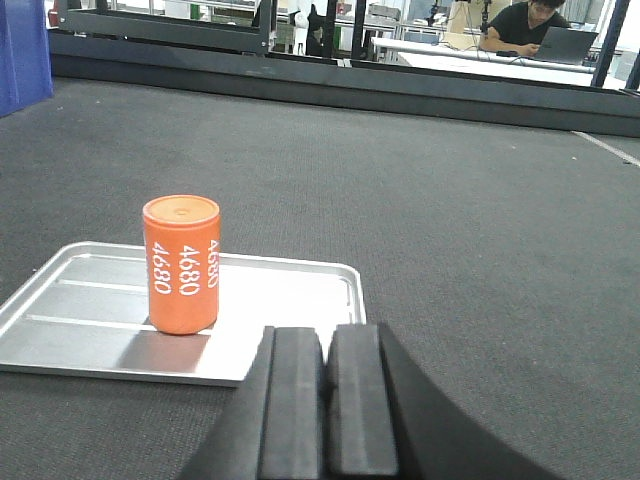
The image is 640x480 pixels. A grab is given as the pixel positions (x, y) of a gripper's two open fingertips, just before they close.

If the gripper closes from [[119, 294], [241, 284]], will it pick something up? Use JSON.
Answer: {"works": false, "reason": "misses"}

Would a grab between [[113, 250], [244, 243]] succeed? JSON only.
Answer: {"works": true}

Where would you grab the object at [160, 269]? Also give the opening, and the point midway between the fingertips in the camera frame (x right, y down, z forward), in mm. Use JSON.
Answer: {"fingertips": [[126, 254], [235, 251]], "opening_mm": 67, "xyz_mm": [-87, 20, 318]}

